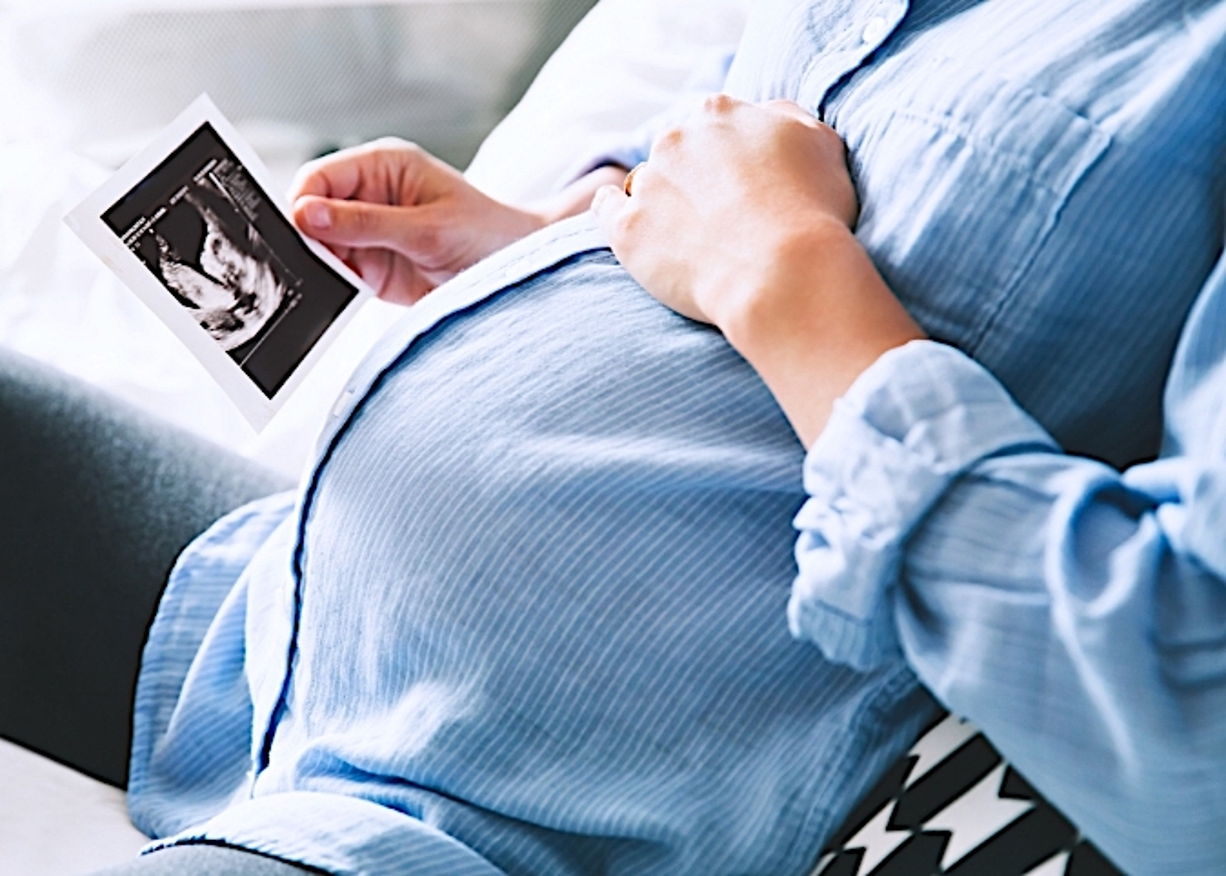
- What's the z-distance of the ultrasound photo from the camera?
- The ultrasound photo sits about 772 millimeters away.
